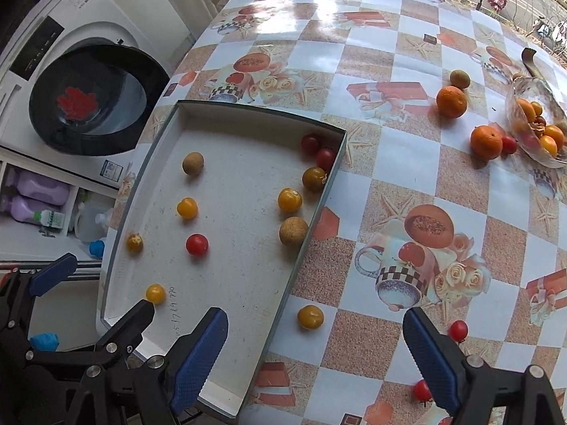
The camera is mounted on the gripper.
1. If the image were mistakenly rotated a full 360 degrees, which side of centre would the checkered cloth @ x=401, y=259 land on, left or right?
Right.
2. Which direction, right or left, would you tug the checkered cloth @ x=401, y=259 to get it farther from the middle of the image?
Right.
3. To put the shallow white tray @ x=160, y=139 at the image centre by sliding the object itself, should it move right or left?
Right.
